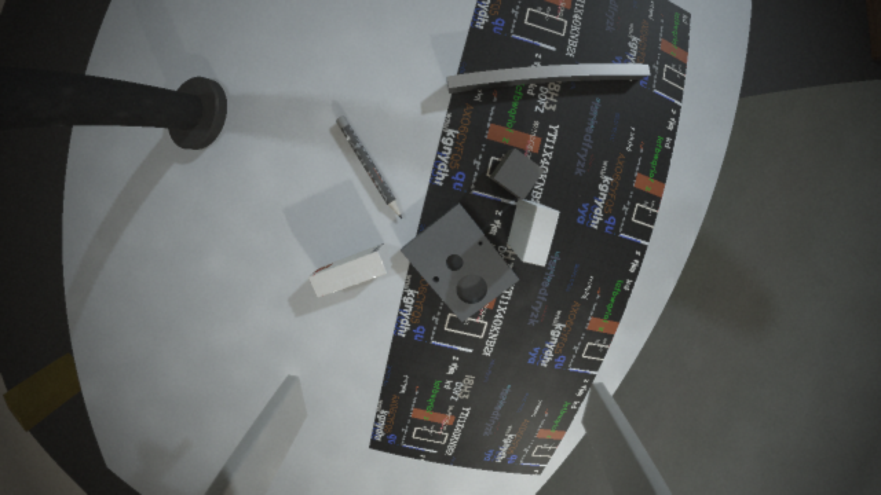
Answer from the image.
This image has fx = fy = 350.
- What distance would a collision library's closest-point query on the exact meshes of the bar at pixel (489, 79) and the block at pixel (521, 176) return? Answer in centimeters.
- 6.7 centimetres.
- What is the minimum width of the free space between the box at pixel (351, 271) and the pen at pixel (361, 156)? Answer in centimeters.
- 3.2 centimetres.
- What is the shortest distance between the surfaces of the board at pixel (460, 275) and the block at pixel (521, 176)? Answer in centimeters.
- 4.0 centimetres.
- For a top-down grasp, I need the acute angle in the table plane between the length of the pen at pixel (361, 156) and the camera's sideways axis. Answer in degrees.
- 59 degrees.
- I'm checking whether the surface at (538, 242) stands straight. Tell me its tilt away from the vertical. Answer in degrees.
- 90 degrees.
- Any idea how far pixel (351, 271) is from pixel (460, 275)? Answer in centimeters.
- 11.0 centimetres.
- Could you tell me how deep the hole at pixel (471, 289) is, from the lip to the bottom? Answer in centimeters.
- 1.0 centimetres.
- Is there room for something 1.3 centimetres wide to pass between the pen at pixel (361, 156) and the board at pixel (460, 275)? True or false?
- True.
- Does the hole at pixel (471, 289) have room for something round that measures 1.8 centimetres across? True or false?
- True.
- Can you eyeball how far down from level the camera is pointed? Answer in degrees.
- 77 degrees.
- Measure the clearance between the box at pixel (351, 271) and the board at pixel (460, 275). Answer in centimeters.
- 1.6 centimetres.
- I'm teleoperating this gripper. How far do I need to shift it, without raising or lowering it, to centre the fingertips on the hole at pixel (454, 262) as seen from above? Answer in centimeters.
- 2.5 centimetres.
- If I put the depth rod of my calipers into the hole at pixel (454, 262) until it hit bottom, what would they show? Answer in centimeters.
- 1.2 centimetres.
